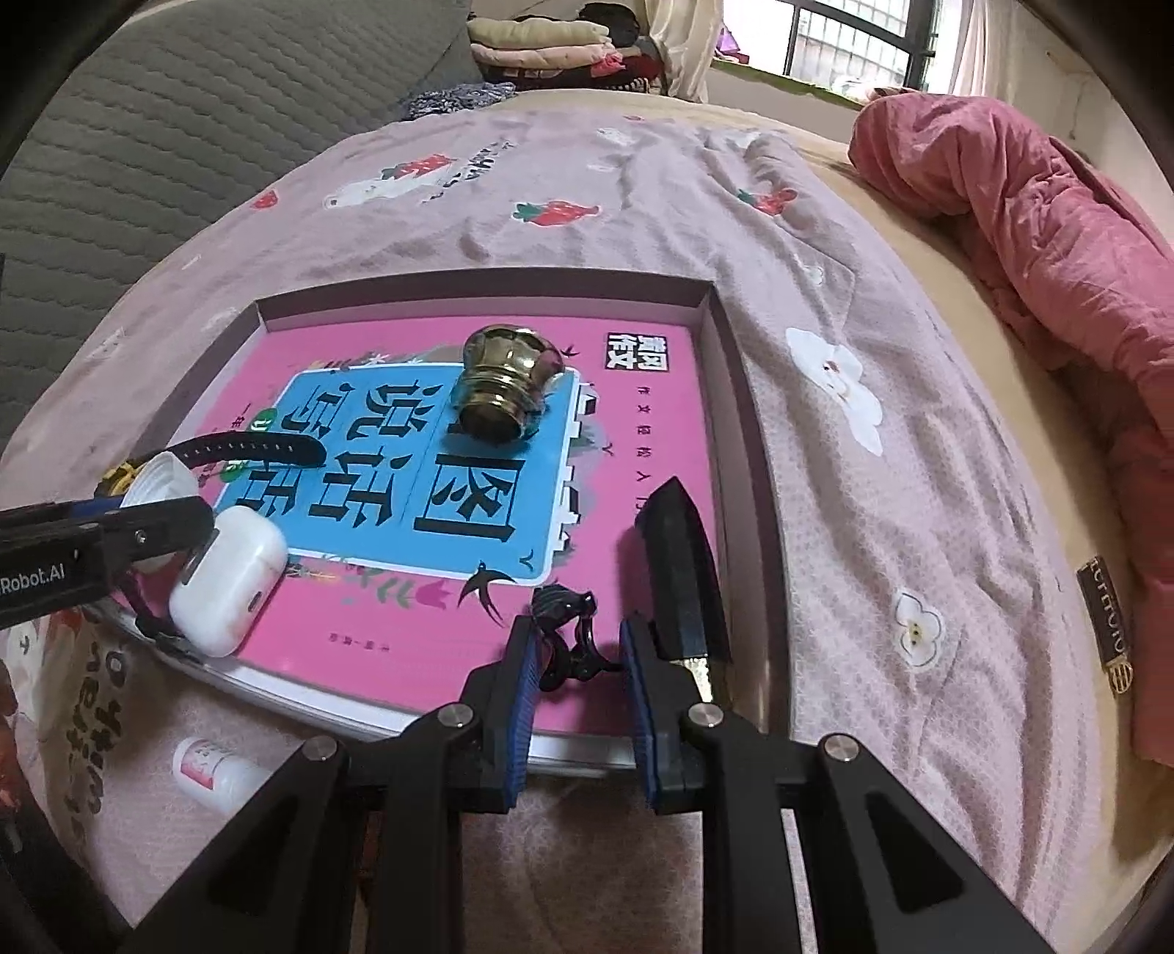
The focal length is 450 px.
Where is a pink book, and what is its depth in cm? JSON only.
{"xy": [646, 470], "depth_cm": 17.4}
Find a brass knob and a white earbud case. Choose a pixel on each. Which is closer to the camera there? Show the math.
Brass knob: at (507, 386), depth ≈ 15.8 cm
White earbud case: at (228, 591), depth ≈ 12.0 cm
Compare the depths: 12.0 < 15.8
Closer: white earbud case
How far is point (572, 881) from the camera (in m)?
0.099
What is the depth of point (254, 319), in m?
0.226
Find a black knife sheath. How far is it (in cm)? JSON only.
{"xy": [679, 558], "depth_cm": 12.9}
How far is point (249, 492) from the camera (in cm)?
16.8
